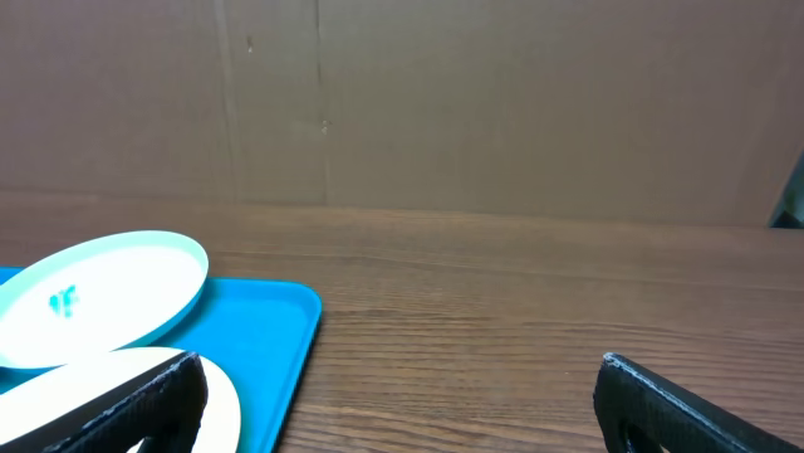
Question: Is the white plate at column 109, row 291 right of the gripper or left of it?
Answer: Going by the photo, left.

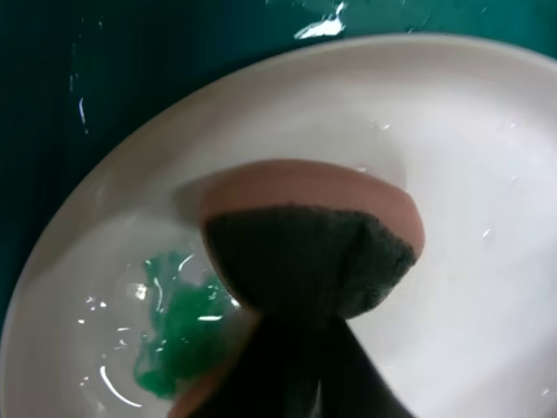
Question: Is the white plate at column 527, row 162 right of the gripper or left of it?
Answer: Going by the photo, right.

